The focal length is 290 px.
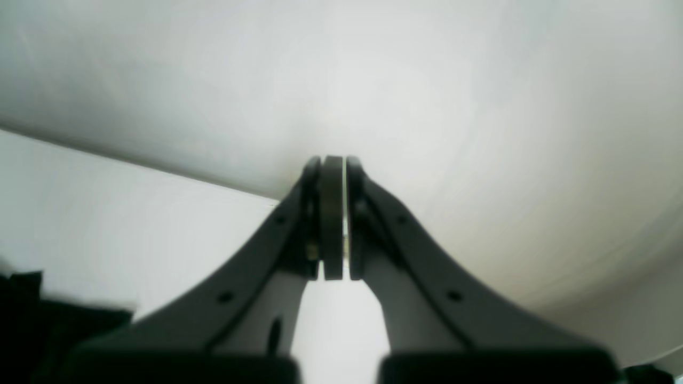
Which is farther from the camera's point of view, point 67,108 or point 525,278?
point 525,278

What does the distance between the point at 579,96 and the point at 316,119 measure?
0.480 meters

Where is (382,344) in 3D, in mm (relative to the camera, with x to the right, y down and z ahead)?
(65, 245, 469)

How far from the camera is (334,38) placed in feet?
1.445

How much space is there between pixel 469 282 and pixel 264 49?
0.470 meters

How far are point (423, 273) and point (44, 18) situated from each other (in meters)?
0.591

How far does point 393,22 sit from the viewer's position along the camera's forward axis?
17.00 inches

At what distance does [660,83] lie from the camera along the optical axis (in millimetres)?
518

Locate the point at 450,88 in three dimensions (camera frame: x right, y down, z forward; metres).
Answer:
(0.187, -0.180, 0.504)

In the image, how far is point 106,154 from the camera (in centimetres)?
51.6

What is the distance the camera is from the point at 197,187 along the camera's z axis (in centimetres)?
53.1

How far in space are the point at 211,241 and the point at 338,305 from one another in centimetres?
23.0

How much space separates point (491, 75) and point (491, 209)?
0.338 meters

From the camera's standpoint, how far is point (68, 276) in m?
0.359

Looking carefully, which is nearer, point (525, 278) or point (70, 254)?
point (70, 254)

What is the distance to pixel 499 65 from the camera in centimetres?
48.4

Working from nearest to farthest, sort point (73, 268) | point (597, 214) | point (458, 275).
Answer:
point (458, 275) < point (73, 268) < point (597, 214)

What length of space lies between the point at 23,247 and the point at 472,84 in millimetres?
690

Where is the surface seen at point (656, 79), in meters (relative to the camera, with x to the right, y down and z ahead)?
(0.563, -0.202, 0.513)

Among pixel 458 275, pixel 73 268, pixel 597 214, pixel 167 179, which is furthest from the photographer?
pixel 597 214

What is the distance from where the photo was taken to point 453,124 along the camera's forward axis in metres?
0.550

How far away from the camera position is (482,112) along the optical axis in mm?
538

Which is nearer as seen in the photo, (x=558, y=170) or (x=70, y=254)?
(x=70, y=254)
